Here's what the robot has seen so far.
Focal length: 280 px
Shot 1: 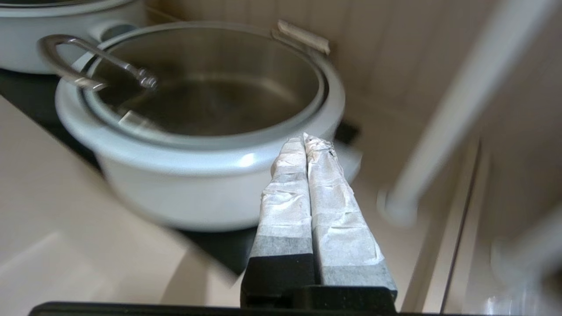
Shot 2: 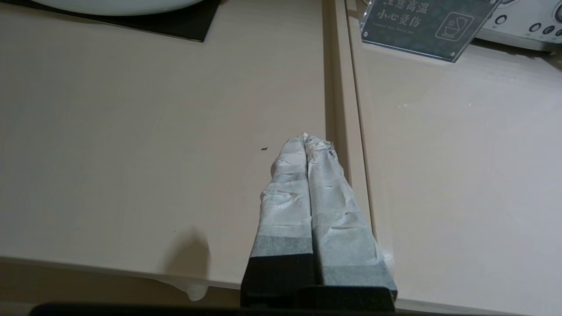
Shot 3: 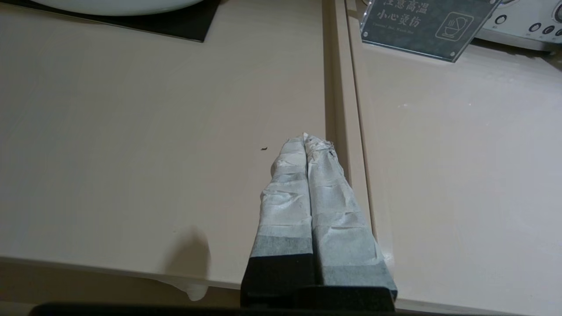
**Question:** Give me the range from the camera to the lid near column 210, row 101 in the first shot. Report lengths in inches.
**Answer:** It's 19.1 inches away.

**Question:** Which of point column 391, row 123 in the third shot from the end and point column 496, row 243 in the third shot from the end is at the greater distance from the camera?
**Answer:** Point column 391, row 123 in the third shot from the end, it's more distant.

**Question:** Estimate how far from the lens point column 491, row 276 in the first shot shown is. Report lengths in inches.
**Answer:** Somewhere near 12.7 inches.

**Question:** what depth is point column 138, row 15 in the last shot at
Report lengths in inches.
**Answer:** Estimated at 14.0 inches.

